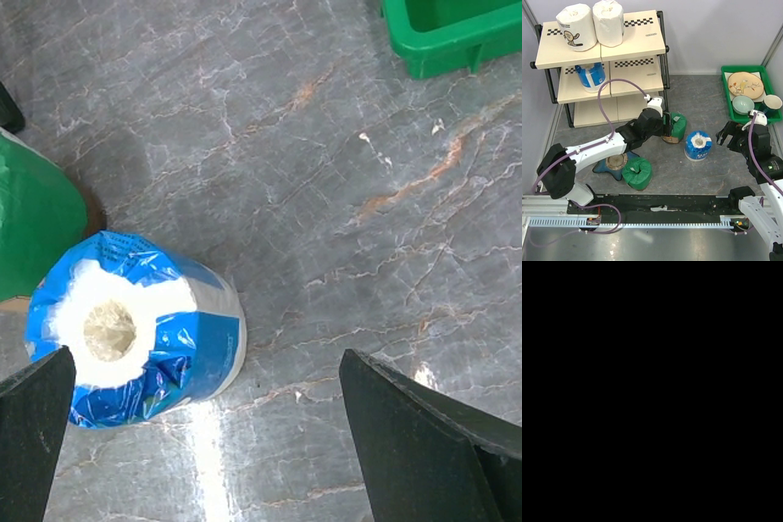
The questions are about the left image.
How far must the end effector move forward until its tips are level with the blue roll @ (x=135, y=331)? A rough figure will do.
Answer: 7cm
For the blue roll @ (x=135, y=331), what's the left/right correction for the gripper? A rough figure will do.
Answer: 4cm left
